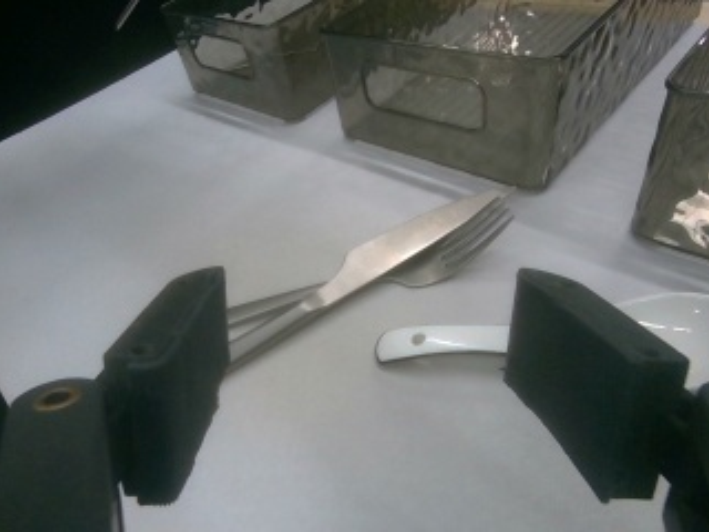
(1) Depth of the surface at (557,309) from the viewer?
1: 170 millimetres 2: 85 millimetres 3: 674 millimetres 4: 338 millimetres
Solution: 2
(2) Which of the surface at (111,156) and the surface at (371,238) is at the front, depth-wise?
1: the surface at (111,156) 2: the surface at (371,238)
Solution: 2
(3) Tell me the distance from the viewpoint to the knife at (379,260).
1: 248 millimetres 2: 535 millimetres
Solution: 1
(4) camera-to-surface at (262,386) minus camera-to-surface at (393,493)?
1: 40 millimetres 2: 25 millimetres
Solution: 1
